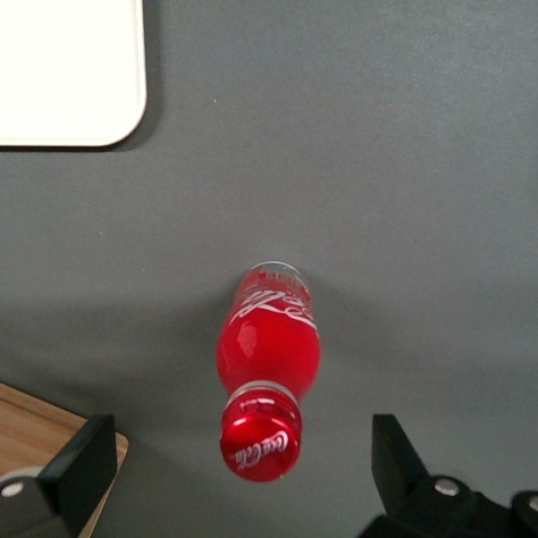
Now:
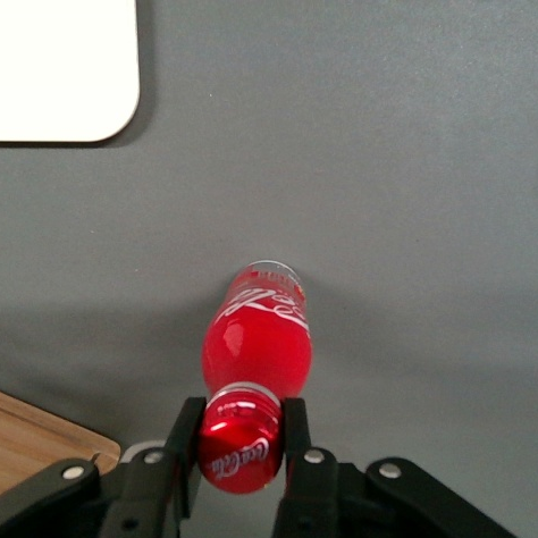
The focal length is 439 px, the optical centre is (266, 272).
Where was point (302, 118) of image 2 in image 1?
[304, 123]
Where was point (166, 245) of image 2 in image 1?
[172, 246]
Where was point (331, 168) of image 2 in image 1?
[332, 171]
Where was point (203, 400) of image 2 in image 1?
moved
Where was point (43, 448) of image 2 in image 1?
[55, 442]
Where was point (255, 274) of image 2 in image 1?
[263, 275]
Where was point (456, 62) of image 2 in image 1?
[453, 70]
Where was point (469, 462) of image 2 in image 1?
[463, 454]
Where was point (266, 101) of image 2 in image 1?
[268, 107]
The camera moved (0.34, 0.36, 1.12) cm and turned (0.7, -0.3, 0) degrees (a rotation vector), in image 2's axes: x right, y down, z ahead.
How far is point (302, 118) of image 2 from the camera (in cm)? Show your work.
In image 1: (304, 123)
Lens distortion: small
Without the rotation = (304, 123) rotated by (-0.7, 0.3, 0) degrees = (306, 129)
Shift in y = 129 − 118 = 11 px
Pixels from centre = 129 − 272 = -143 px
Depth = (focal length × move down − pixels from centre × move ahead) / shift = (439 × 0.36 − (-143) × 1.12) / 11 = (158.04 − (-160.16)) / 11 = 318.2 / 11 = 28.9 cm
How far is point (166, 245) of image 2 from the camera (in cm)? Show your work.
In image 1: (172, 246)
Lens distortion: small
Without the rotation = (172, 246) rotated by (-0.7, 0.3, 0) degrees = (174, 251)
Shift in x = 174 − 166 = 8 px, too small to triangulate
Estimated depth ≈ 30.4 cm
